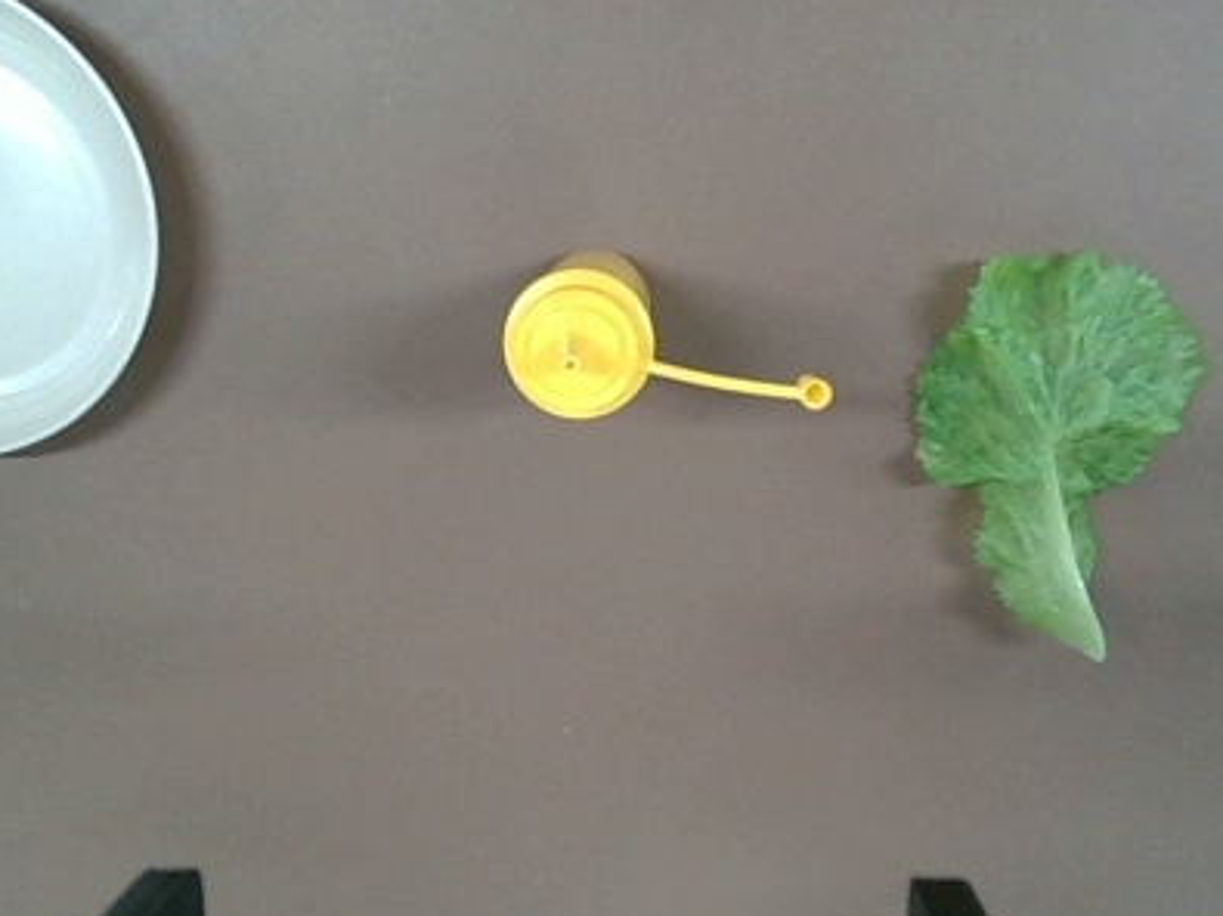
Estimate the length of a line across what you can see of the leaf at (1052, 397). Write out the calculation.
True span ~ 13.7 cm
Opposite edges: (991, 568), (1101, 262)
Apparent span = sqrt((1101 - 991)**2 + (568 - 262)**2) = 325 px
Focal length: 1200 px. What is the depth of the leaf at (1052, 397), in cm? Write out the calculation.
Distance = focal length * true span / apparent span = 1200 * 13.7 / 325 = 50.6 cm
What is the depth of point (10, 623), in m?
0.56
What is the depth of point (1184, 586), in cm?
54.3
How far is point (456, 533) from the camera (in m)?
0.54
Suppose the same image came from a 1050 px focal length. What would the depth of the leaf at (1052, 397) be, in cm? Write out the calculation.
Distance = focal length * true span / apparent span = 1050 * 13.7 / 325 = 44.3 cm
